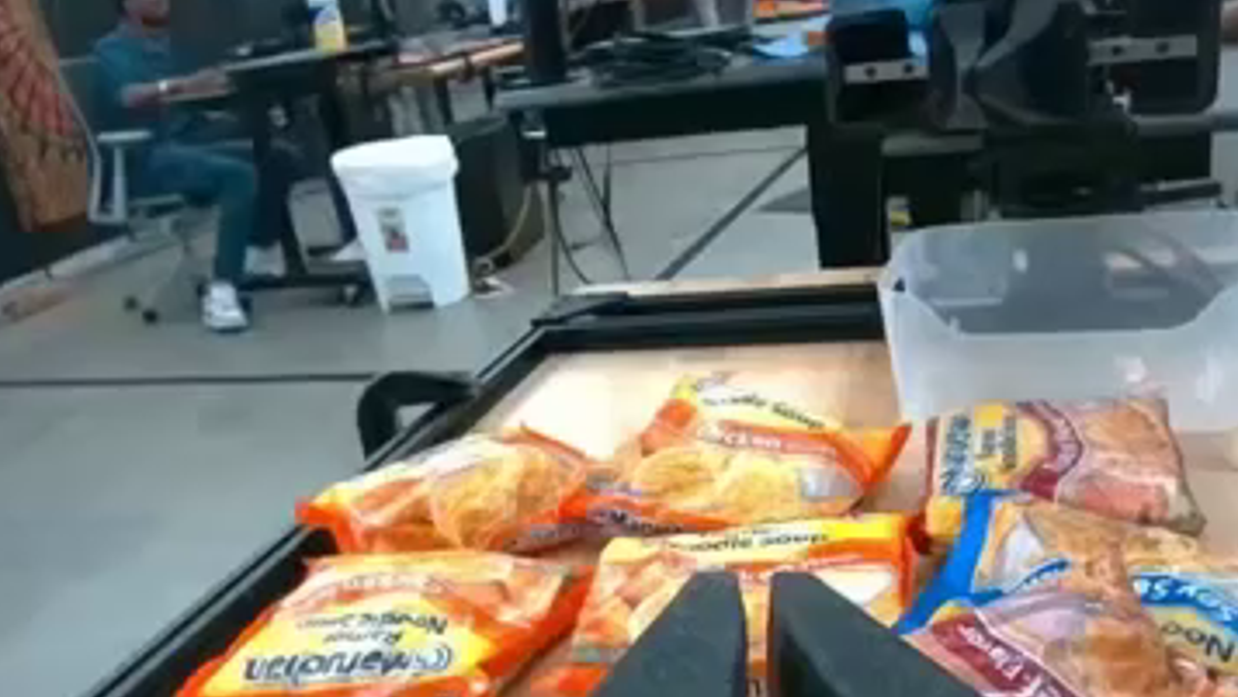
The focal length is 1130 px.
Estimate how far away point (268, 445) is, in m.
3.157
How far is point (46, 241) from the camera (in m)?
5.443
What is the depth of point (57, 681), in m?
2.144
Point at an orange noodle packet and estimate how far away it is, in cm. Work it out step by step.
Position in the image: (736, 462)
Edges: (616, 458), (903, 441)
Size in pixels = sqrt((903 - 616)**2 + (458 - 441)**2) = 288 px
Physical size ~ 14.1 cm
Depth = focal length * physical size / size in pixels = 1130 * 14.1 / 288 = 55.3 cm
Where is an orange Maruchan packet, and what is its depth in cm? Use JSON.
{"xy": [400, 639], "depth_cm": 42.6}
